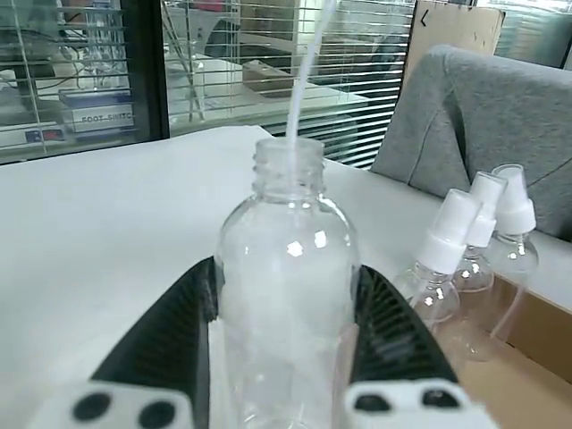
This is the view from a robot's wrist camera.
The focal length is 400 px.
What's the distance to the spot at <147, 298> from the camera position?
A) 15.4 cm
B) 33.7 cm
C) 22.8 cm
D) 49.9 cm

B)

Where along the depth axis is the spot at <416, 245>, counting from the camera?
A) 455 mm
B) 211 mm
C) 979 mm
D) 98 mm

A)

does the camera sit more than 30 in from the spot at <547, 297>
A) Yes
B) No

B)

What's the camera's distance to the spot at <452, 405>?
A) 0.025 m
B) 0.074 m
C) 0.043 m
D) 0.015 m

B)

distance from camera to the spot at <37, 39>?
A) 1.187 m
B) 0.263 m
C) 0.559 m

C)

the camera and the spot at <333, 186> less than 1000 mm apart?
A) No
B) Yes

B)

